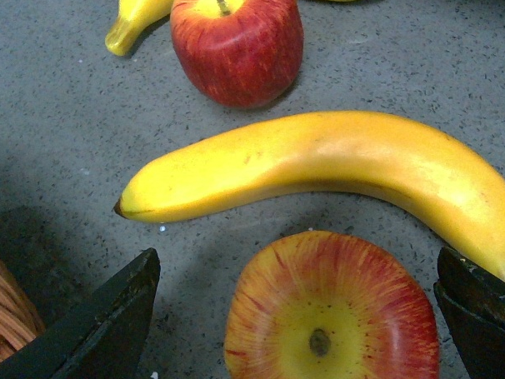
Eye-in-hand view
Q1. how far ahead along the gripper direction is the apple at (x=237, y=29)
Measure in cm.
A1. 8.6 cm

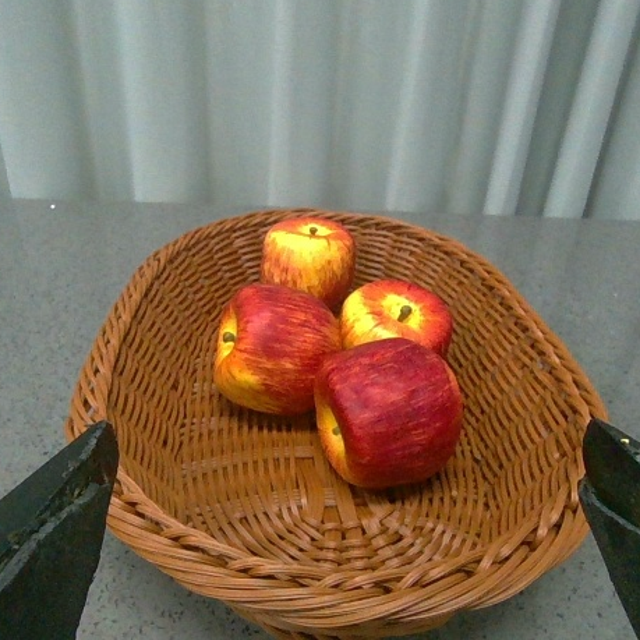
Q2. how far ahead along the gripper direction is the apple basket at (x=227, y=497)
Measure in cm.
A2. 10.8 cm

